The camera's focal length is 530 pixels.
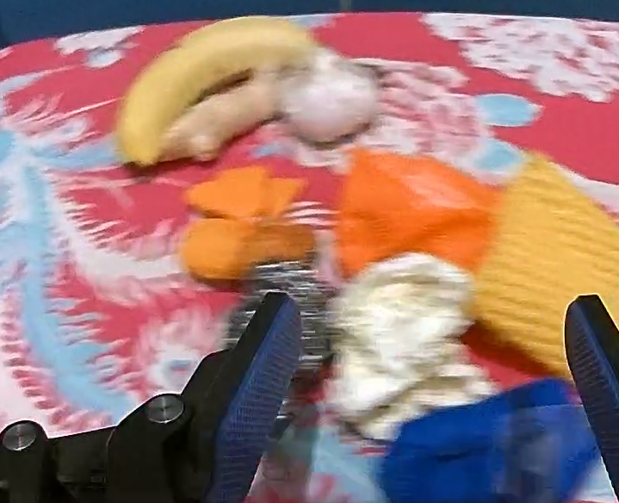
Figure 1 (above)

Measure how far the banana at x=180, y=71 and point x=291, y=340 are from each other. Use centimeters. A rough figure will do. 22cm
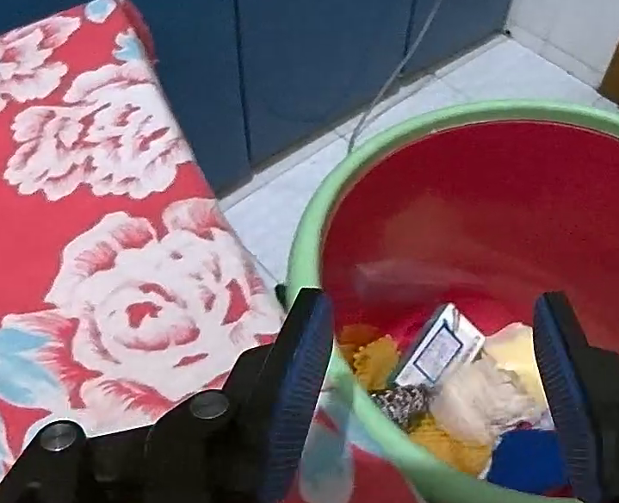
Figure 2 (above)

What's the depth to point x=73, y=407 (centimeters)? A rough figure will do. 18cm
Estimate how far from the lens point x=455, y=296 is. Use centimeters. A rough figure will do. 45cm
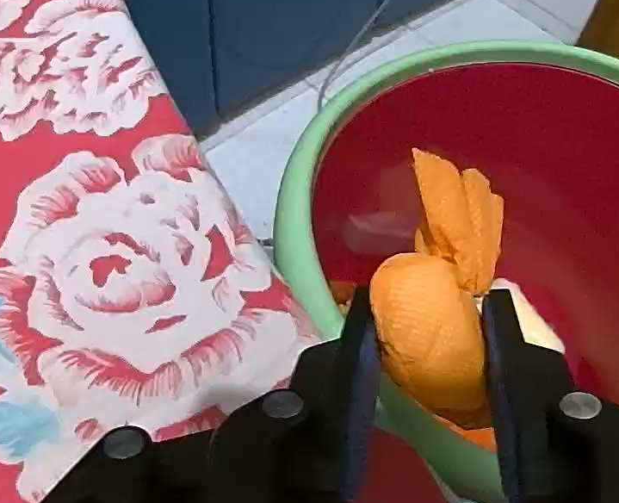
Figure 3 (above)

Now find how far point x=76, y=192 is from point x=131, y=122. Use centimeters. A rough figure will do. 4cm
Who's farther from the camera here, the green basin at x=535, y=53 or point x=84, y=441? The green basin at x=535, y=53
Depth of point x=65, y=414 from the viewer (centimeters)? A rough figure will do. 15cm
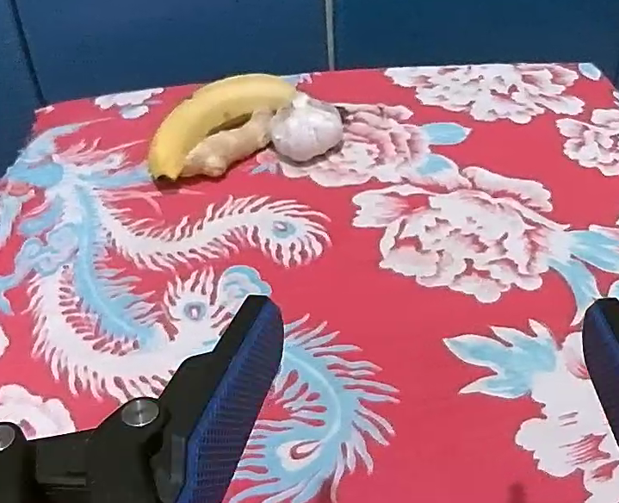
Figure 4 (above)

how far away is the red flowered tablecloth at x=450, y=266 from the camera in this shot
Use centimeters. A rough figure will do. 31cm
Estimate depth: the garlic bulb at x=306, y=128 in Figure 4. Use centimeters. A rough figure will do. 37cm
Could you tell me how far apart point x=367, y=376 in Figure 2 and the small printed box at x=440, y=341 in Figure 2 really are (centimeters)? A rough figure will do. 7cm
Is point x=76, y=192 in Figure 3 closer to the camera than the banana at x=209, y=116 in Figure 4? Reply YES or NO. YES
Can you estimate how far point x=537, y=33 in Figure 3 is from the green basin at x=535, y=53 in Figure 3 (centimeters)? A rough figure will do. 101cm
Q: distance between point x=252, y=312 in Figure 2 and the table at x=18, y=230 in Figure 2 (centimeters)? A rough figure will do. 12cm
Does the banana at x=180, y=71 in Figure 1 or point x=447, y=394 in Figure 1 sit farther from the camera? The banana at x=180, y=71 in Figure 1
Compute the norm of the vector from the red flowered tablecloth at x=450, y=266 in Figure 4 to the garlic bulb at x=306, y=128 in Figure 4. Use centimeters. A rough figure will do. 14cm
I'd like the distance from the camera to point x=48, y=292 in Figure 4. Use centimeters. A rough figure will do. 33cm
